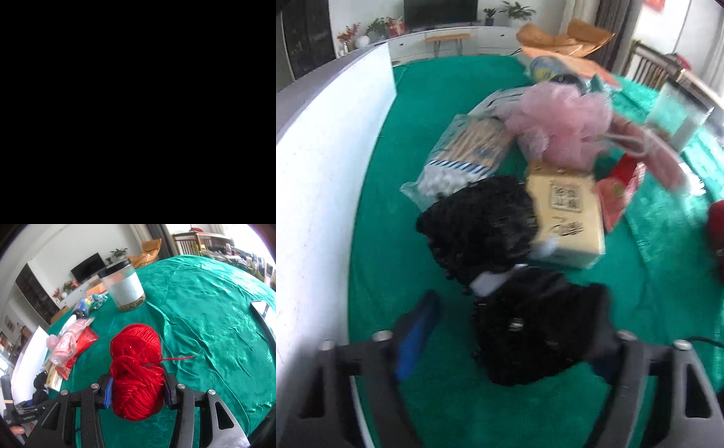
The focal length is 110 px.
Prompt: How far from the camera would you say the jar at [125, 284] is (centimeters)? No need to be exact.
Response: It's about 21 cm away.

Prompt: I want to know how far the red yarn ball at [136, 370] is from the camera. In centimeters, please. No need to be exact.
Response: It's about 9 cm away.

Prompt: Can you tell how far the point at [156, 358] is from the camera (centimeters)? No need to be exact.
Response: 11 cm.

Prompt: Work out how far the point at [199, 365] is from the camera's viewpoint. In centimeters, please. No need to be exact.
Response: The depth is 12 cm.

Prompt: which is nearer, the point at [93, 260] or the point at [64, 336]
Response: The closer one is the point at [64, 336].

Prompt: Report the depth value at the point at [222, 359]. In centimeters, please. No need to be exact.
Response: Somewhere near 11 cm.

